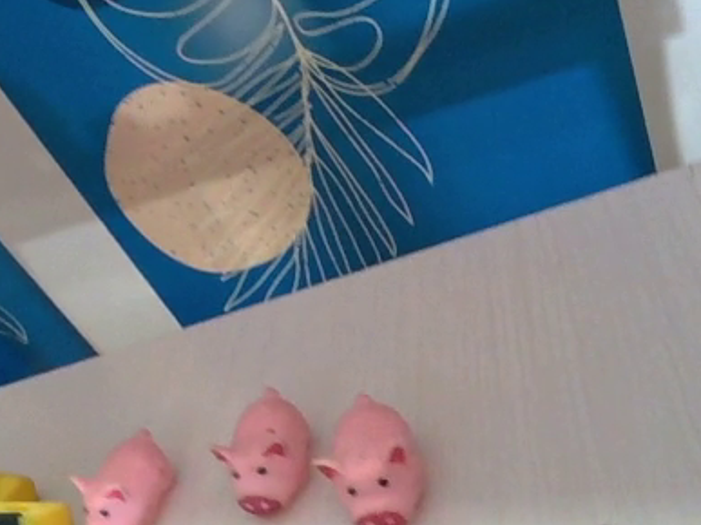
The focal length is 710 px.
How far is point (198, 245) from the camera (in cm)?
59.9
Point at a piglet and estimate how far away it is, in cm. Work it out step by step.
Position in the image: (125, 495)
Edges: (85, 523), (168, 462)
Size in the image = sqrt((168 - 85)^2 + (523 - 462)^2) = 103 px
True size ≈ 4.2 cm
Depth = focal length * true size / size in the image = 710 * 4.2 / 103 = 29.0 cm
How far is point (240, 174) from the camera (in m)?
0.53
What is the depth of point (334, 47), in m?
0.45
